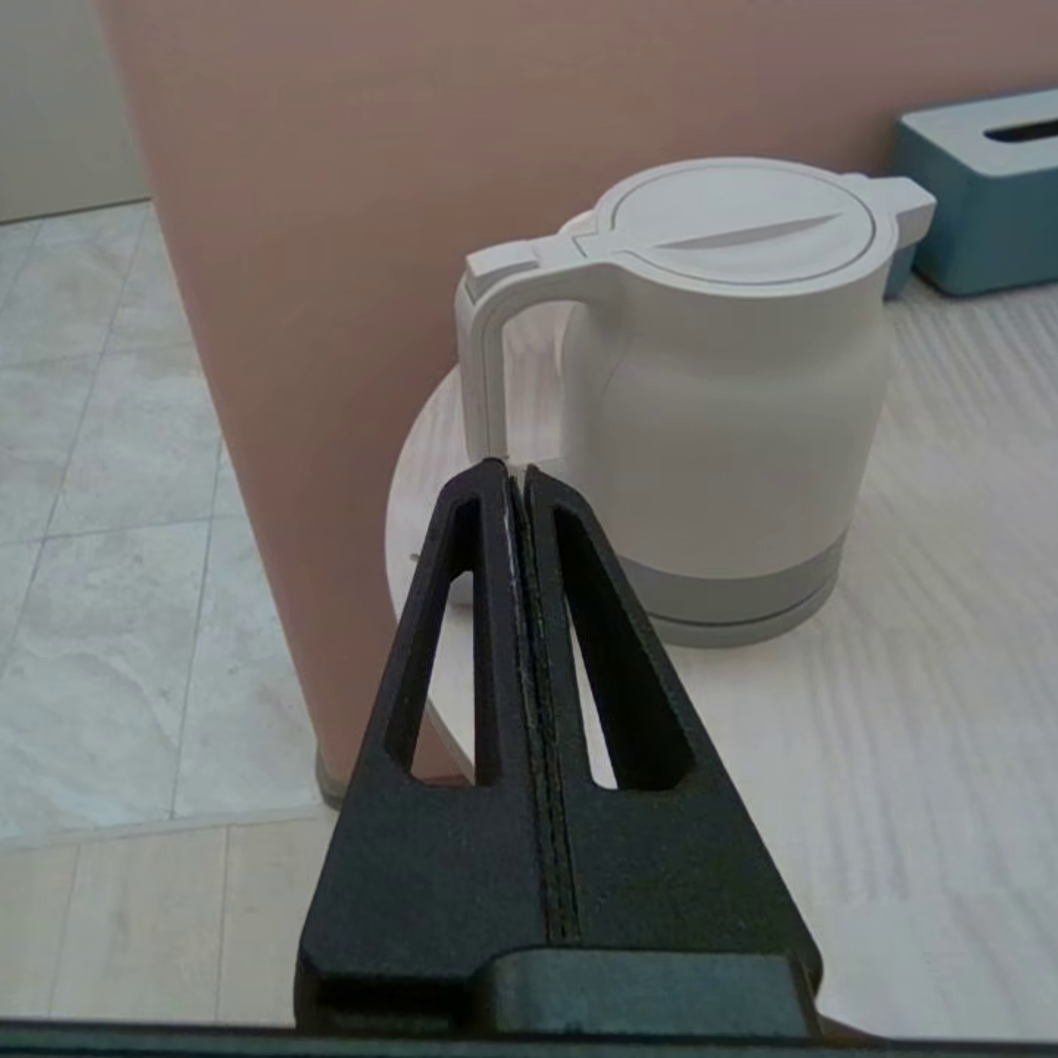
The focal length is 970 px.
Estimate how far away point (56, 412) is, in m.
1.925
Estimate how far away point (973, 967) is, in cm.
34.7
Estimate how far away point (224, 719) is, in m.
1.354
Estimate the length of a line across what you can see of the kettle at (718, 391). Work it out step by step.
Physical size ≈ 17.8 cm
Edges: (457, 322), (873, 433)
Size in the image = √((873 − 457)² + (433 − 322)²) = 431 px
